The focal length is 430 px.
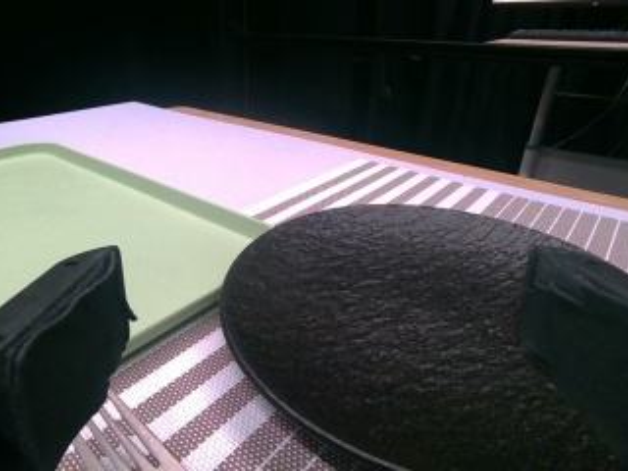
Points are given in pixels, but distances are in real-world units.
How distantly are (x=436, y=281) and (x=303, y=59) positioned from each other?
201.9cm

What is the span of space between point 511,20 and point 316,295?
193.4 centimetres

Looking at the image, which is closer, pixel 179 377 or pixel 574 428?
pixel 574 428

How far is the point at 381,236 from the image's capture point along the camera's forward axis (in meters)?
0.281

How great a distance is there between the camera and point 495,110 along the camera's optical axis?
75.31 inches

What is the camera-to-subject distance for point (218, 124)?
23.71 inches

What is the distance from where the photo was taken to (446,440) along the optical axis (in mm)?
146

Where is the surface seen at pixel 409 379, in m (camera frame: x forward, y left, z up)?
(0.177, -0.038, -0.059)

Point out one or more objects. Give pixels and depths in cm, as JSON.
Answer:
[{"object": "plate", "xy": [397, 303], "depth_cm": 22.7}]

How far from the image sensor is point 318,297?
0.225 m

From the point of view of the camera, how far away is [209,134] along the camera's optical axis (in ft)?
1.803

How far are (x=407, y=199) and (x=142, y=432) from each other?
28.2cm

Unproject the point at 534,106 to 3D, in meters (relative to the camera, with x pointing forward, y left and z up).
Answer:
(1.818, -0.904, 0.529)

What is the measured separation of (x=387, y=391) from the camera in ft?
0.553

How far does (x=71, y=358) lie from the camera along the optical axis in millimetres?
66

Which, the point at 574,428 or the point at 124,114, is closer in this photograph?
the point at 574,428

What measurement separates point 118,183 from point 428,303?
29.4 centimetres

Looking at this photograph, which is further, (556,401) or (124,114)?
(124,114)
